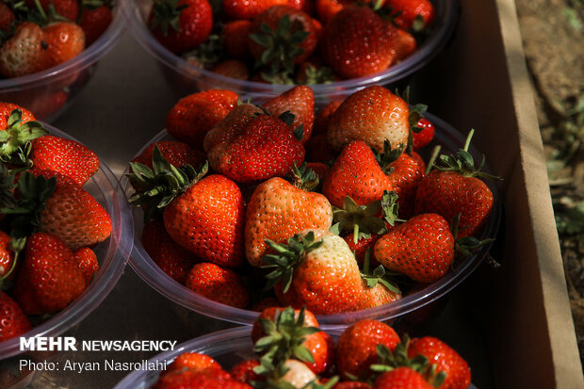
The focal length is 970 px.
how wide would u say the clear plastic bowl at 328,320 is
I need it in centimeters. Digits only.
14.9
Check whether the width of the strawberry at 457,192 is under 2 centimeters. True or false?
False
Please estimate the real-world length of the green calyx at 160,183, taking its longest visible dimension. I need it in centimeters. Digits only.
3.7
